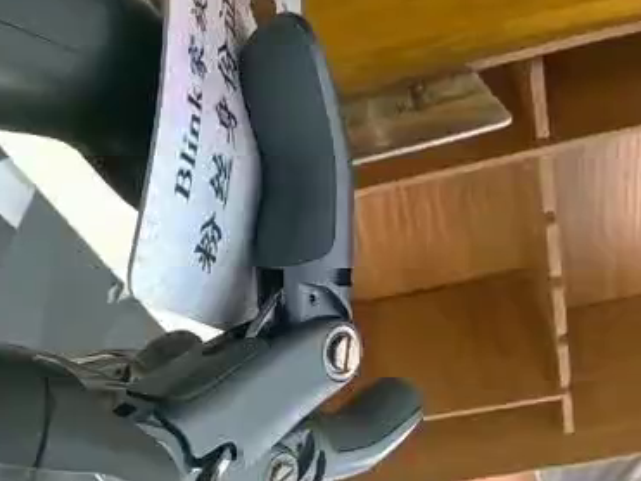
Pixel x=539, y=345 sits 29.3 cm from the camera.
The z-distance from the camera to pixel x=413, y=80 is 21.1 cm.
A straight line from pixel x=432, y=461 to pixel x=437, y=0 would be 18.5 cm long.
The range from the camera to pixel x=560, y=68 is 23.6 cm.
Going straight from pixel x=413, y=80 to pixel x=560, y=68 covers 5.6 cm.
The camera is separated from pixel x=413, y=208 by 29.0 cm.
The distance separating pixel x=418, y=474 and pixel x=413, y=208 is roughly 10.9 cm.
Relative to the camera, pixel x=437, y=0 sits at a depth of 21.9 cm.
